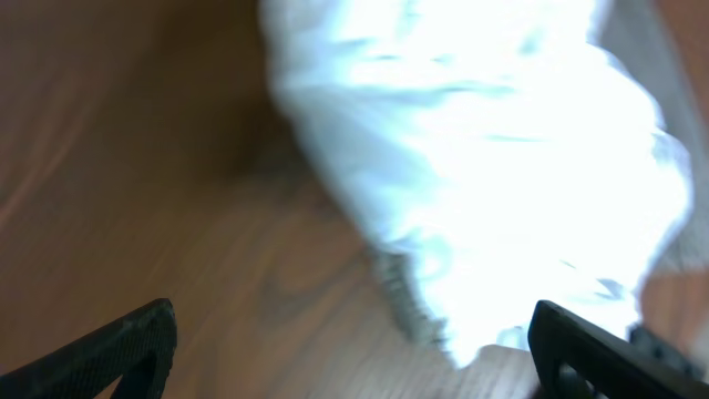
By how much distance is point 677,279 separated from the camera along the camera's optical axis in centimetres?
24.3

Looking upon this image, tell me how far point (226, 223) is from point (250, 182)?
3.4 cm

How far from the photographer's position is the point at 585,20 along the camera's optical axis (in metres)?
0.25

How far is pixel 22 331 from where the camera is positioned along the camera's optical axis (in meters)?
0.26

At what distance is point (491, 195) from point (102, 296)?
281mm

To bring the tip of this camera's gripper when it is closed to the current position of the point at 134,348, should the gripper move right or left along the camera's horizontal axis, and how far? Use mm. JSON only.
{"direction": "left", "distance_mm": 47}

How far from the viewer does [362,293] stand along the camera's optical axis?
25.0 centimetres

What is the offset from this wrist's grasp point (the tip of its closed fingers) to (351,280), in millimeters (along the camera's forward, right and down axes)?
(156, 1, 23)

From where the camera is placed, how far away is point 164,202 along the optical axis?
0.26 metres

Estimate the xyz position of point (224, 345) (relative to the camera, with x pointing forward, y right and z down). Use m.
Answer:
(0.249, -0.088, 0.103)

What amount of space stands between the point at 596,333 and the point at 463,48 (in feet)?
0.71

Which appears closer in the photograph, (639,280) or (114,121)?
(639,280)

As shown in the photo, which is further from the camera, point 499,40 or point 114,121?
point 114,121

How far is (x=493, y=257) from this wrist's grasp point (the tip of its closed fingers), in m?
0.17

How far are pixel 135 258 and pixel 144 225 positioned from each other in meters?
0.03

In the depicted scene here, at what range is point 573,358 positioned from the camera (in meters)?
0.08

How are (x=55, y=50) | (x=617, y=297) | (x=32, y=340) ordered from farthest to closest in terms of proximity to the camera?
1. (x=55, y=50)
2. (x=32, y=340)
3. (x=617, y=297)

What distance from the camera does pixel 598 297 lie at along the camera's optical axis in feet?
0.76

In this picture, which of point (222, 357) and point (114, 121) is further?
point (114, 121)

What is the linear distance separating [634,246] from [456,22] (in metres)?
0.19

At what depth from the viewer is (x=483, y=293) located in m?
0.24

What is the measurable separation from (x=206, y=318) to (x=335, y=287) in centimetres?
9.3

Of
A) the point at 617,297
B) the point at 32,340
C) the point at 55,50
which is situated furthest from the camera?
the point at 55,50

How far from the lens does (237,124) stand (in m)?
0.27

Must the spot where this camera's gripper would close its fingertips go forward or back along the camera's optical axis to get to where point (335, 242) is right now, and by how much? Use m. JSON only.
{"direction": "forward", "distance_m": 0.160}

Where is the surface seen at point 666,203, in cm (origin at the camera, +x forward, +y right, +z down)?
(23.5, 20.8, 0.4)

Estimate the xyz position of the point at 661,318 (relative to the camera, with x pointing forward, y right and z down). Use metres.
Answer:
(0.241, 0.210, 0.082)
